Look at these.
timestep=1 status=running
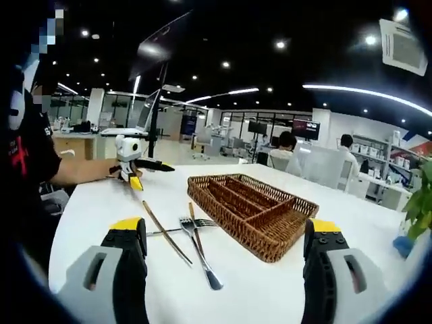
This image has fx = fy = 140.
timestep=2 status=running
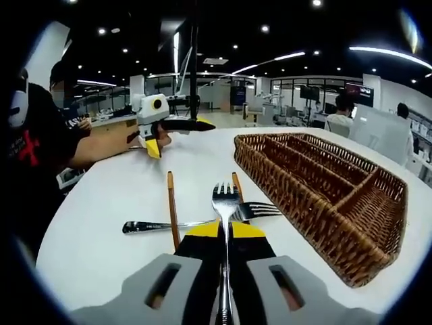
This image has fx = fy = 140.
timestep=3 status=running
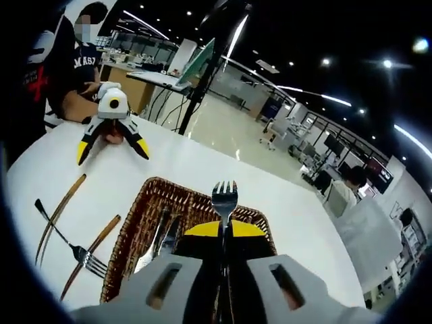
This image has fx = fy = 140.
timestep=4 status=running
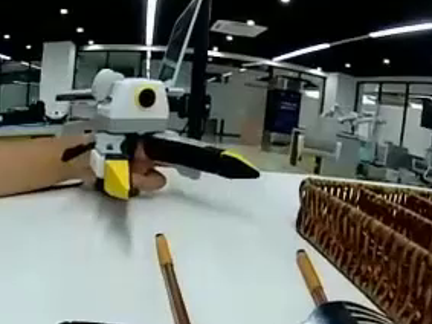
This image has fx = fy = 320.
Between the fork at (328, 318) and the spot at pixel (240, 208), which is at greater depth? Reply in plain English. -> The spot at pixel (240, 208) is further away.
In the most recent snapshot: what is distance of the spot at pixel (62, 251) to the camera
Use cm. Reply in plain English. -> Maybe 22.8cm.
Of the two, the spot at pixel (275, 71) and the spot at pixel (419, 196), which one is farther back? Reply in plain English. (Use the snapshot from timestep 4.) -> Farther: the spot at pixel (275, 71)
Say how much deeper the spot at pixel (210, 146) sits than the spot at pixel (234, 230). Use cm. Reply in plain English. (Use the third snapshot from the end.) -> Looks like 31.7cm.
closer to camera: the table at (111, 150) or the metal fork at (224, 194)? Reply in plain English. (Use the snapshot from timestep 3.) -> The metal fork, I think.
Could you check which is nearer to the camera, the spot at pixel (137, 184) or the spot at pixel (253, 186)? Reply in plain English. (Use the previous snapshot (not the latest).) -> Going with the spot at pixel (137, 184).
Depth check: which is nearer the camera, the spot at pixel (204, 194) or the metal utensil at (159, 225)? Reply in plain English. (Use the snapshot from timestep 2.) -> That would be the metal utensil at (159, 225).
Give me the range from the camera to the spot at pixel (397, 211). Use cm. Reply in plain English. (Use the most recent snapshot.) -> Somewhere near 28.2cm.
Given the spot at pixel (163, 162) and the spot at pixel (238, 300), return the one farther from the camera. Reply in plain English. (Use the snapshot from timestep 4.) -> The spot at pixel (163, 162) is farther.
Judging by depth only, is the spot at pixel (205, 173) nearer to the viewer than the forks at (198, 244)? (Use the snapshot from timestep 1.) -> no
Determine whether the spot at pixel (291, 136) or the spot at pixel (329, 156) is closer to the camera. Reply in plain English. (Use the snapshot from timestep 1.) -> Pretty sure it's the spot at pixel (329, 156).
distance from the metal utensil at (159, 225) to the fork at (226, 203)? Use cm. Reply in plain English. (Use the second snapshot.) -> That's roughly 8.3cm.
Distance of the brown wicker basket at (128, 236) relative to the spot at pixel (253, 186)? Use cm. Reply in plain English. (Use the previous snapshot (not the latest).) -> ~40.2cm
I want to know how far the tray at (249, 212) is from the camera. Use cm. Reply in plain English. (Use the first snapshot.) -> Close to 34.2cm.
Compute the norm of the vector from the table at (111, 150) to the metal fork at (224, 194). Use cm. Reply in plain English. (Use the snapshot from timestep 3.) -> Estimated: 32.1cm.
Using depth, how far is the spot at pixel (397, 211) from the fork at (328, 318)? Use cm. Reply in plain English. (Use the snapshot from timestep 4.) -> It comes to 18.4cm.
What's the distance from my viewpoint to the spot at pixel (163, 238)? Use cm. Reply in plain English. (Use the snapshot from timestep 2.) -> Close to 12.8cm.
